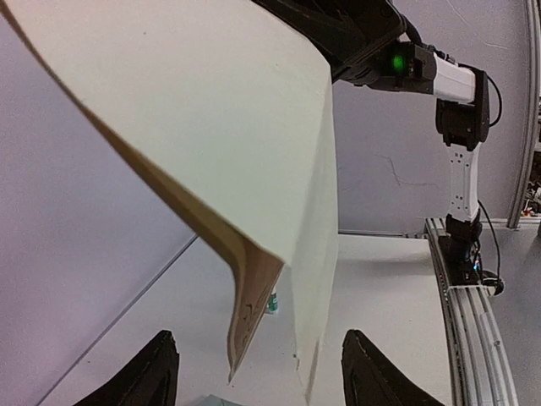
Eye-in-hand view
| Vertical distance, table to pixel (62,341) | 0.05 m. |
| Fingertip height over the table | 0.37 m. |
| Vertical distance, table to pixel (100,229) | 0.21 m. |
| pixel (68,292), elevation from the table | 0.13 m. |
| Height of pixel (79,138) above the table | 0.41 m. |
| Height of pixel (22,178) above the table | 0.39 m. |
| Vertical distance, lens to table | 0.46 m. |
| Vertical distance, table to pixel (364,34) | 0.48 m. |
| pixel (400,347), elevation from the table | 0.00 m. |
